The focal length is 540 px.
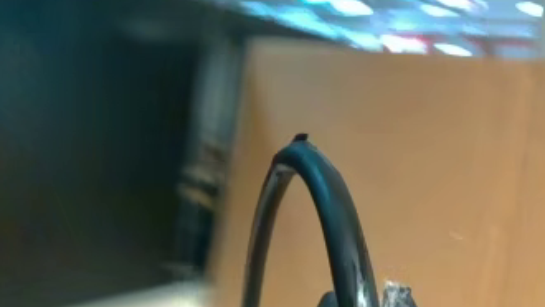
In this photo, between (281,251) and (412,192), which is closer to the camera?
(412,192)

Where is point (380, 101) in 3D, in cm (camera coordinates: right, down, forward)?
(13.3, -6.4, 64.1)

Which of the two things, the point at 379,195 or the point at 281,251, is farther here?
the point at 281,251

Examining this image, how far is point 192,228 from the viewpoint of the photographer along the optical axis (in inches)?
34.06

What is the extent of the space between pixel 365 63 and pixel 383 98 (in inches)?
2.05

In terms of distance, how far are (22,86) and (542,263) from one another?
24.42 inches

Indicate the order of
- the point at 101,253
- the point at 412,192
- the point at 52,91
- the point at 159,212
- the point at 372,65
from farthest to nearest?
the point at 159,212 > the point at 101,253 > the point at 52,91 > the point at 372,65 > the point at 412,192

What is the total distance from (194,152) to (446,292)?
452 millimetres

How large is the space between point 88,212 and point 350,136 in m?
0.366

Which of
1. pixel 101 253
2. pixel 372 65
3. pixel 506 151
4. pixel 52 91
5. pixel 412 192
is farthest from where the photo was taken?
pixel 101 253

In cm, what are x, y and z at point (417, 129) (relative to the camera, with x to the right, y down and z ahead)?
(16.9, -2.8, 61.0)

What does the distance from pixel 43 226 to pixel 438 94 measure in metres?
0.513

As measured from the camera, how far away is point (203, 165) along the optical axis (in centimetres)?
86.8

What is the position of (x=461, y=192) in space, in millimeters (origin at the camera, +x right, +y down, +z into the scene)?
(209, 43, 571)

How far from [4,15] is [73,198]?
0.783 ft

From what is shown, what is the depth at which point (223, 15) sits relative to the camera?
0.866 m

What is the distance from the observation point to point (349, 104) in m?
0.672

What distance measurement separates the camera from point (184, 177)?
86.0 cm

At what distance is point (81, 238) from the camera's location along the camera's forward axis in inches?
29.75

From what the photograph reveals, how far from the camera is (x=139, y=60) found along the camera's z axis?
2.566ft

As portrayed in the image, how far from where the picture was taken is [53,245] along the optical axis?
28.73 inches

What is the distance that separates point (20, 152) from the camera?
0.687 meters

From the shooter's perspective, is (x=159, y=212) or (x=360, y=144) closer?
(x=360, y=144)
